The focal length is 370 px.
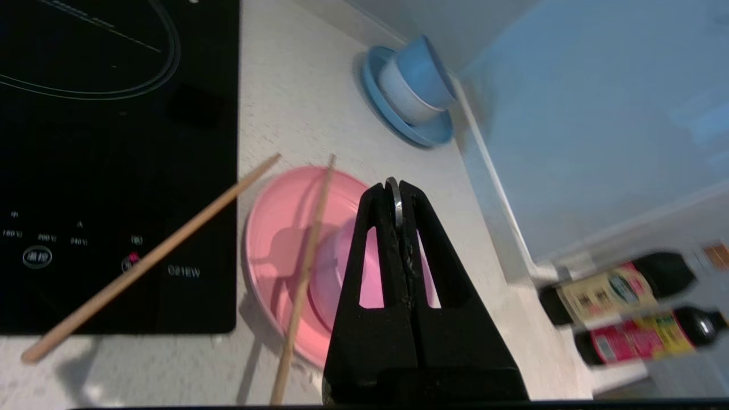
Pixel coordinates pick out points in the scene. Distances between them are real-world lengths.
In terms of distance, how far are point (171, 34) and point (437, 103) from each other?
327mm

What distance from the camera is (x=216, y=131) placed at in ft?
1.068

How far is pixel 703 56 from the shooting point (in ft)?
1.382

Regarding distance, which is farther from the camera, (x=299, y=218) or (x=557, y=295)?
(x=557, y=295)

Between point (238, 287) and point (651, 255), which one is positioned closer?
point (238, 287)

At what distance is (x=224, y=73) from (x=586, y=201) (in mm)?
471

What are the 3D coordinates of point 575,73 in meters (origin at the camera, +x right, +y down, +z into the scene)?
(0.301, -0.196, 0.526)

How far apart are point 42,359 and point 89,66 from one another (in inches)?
8.22

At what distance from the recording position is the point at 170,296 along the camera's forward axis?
246mm

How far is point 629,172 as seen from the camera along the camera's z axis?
461mm

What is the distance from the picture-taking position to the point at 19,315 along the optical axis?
196 millimetres

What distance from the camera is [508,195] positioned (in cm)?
57.7

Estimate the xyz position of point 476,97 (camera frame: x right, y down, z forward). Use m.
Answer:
(0.196, -0.198, 0.649)

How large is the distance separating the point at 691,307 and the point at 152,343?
62.8 centimetres

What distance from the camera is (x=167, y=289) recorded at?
24.6cm

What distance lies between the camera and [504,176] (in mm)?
587

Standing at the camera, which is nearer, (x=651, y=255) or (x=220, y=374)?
(x=220, y=374)

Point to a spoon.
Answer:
[396,205]
